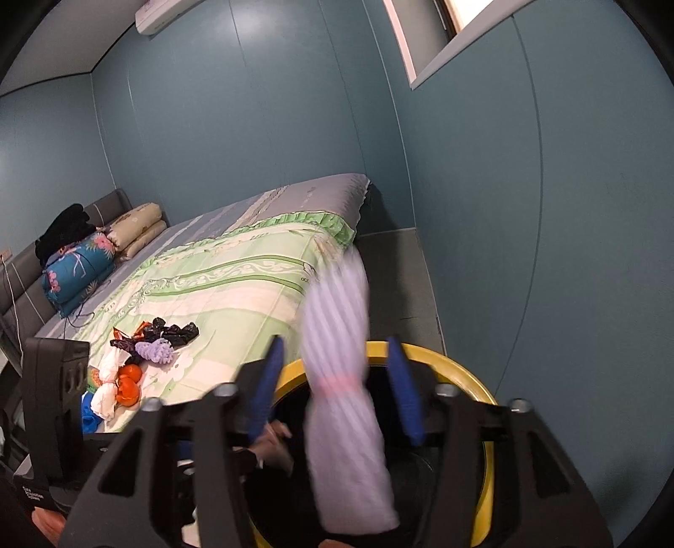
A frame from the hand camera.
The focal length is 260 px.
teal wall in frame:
Yes.
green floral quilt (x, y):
(236, 287)
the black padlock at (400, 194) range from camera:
No black padlock visible.
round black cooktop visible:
No.
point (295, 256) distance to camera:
60.7 cm.
